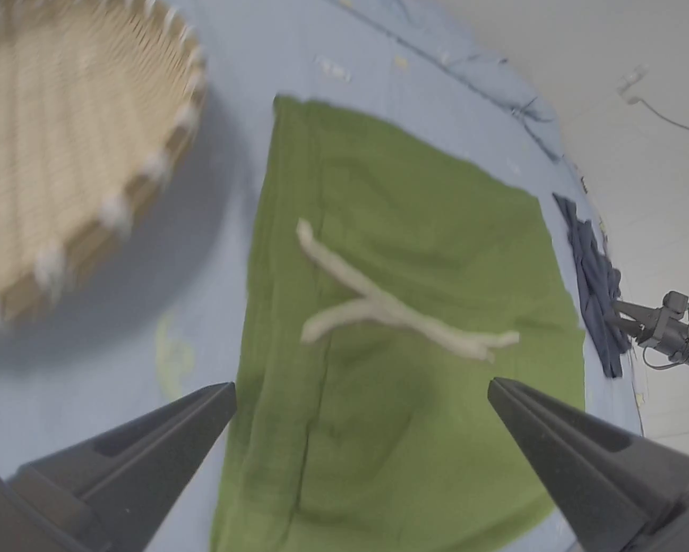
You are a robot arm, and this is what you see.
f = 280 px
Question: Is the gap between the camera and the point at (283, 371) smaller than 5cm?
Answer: No.

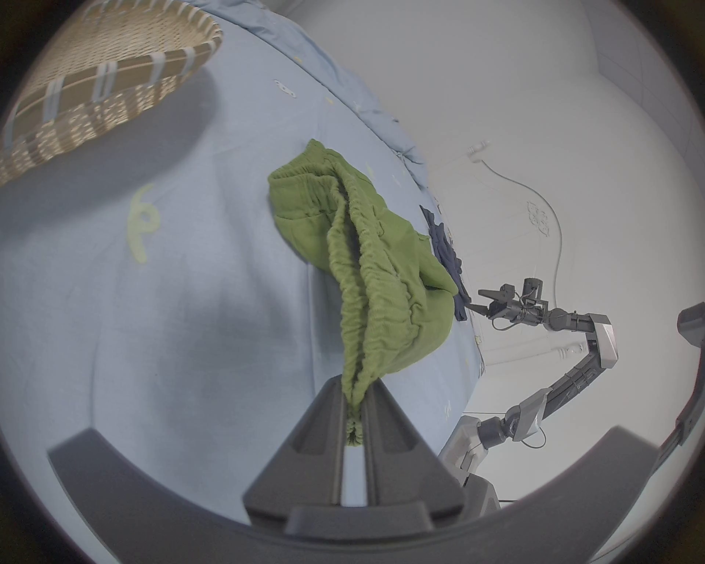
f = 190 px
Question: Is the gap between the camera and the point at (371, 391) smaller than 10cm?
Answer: Yes.

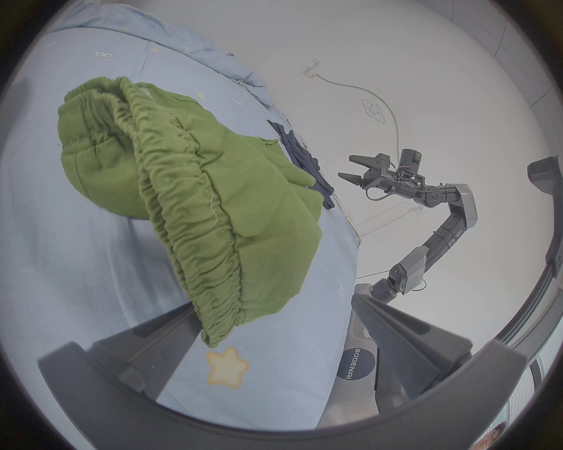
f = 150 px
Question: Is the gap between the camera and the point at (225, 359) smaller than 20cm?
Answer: Yes.

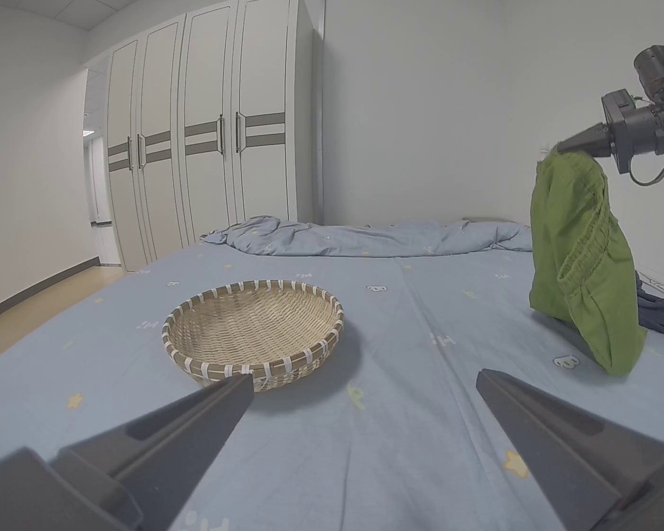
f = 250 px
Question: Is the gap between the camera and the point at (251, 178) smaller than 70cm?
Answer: No.

